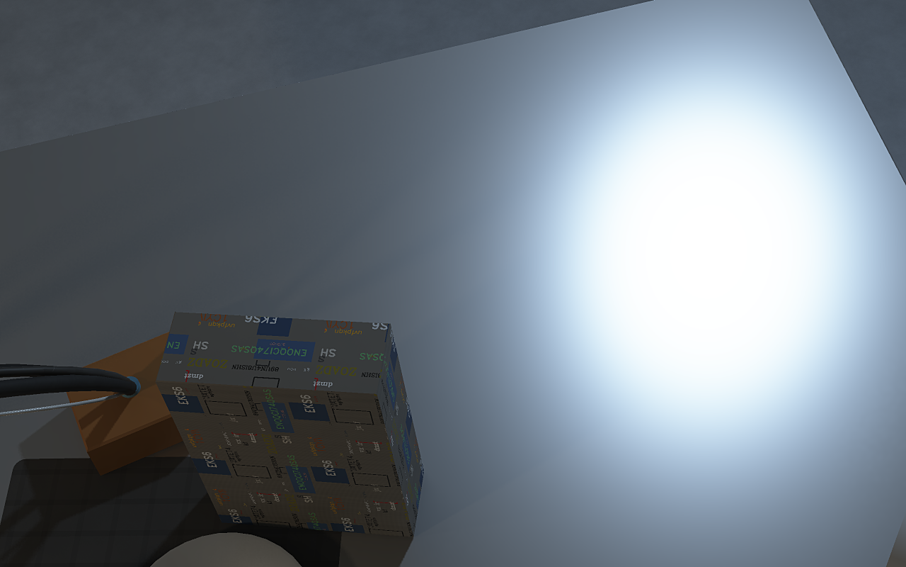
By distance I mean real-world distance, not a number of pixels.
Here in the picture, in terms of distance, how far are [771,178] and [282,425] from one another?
0.567 metres

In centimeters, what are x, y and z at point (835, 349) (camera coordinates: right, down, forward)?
(33.3, 5.8, 134.8)

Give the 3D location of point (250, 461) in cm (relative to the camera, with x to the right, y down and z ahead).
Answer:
(-15.7, 13.9, 120.8)

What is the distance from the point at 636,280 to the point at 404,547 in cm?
33.0

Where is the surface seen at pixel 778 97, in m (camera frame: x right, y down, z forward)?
(0.320, -0.182, 1.521)

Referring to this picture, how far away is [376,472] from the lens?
47.05 inches

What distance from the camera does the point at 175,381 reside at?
112.2 centimetres

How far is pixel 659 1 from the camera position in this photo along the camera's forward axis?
1613 millimetres

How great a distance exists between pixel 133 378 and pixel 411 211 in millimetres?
314

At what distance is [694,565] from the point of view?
4.078ft

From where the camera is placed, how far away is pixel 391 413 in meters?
1.157

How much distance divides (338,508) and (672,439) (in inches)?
11.34

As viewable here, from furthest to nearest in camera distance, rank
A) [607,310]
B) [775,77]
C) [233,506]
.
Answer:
[775,77] → [607,310] → [233,506]

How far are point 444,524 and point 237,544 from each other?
172 millimetres

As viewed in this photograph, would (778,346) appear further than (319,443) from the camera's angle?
Yes

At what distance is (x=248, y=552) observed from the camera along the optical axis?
127.2 centimetres

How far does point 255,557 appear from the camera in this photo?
4.165 ft

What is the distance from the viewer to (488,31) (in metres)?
2.765

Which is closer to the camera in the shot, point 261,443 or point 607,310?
point 261,443

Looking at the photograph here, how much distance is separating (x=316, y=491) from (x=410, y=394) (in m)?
0.161

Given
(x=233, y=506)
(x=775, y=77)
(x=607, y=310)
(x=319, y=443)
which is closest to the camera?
(x=319, y=443)

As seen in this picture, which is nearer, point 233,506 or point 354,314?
point 233,506

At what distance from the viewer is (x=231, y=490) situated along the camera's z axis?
1.253 metres
